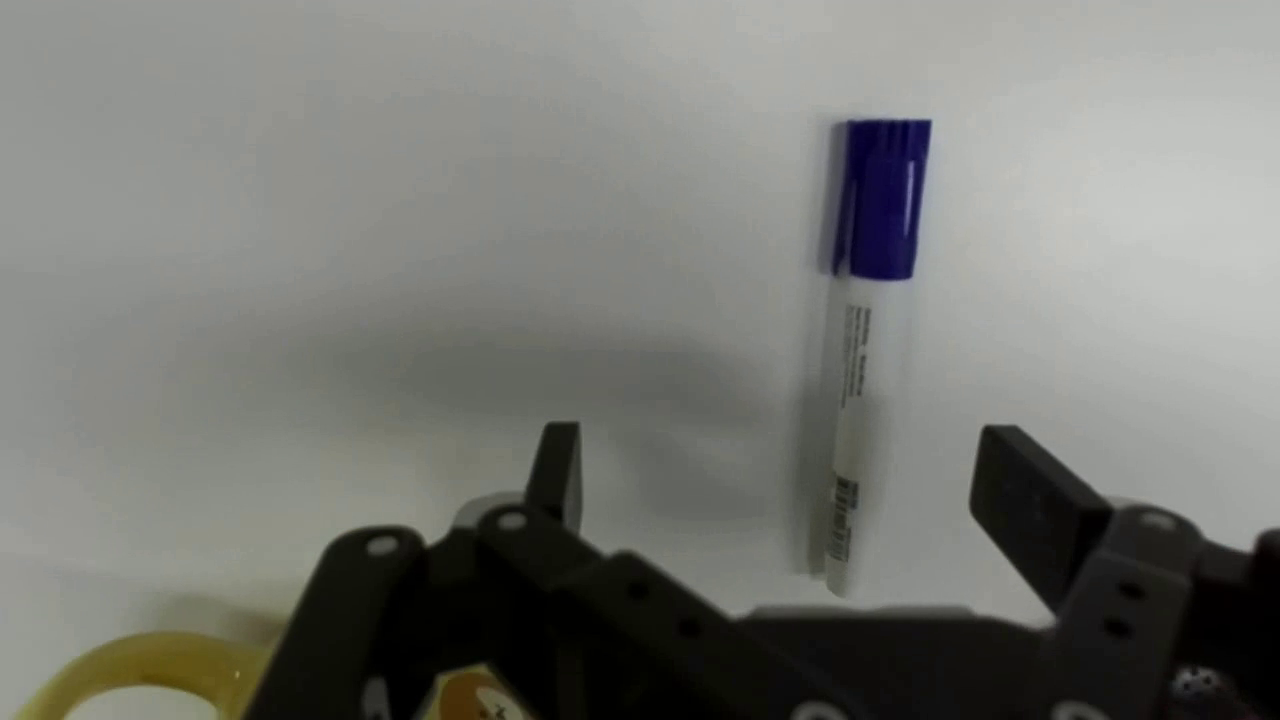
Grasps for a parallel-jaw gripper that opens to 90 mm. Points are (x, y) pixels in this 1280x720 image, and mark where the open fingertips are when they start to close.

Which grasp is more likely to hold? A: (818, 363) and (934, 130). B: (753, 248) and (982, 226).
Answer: B

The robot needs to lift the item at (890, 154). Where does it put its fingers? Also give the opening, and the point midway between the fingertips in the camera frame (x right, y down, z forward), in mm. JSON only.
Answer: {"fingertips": [[752, 259], [990, 244]], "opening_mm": 64, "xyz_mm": [59, -29, 187]}

